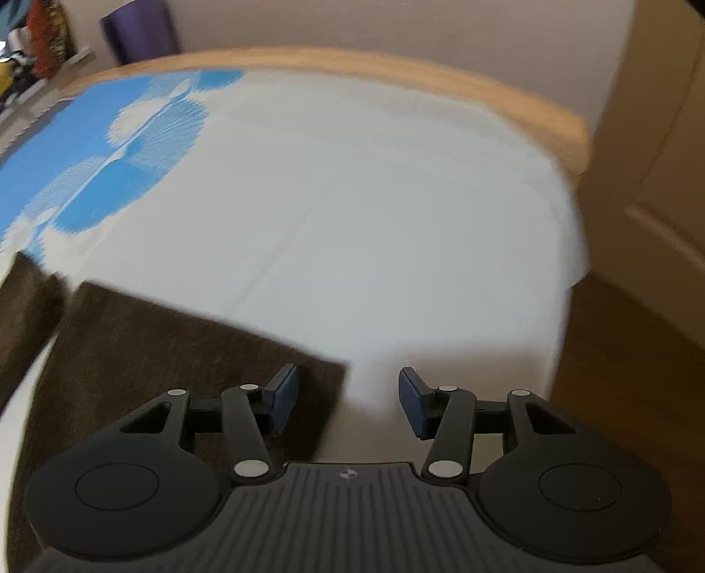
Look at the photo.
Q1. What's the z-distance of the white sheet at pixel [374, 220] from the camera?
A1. 0.229 m

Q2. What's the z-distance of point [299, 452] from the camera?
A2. 0.153 m

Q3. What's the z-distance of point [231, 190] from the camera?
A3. 0.260 m

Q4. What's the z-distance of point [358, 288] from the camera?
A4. 0.202 m

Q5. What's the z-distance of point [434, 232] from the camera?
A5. 0.222 m

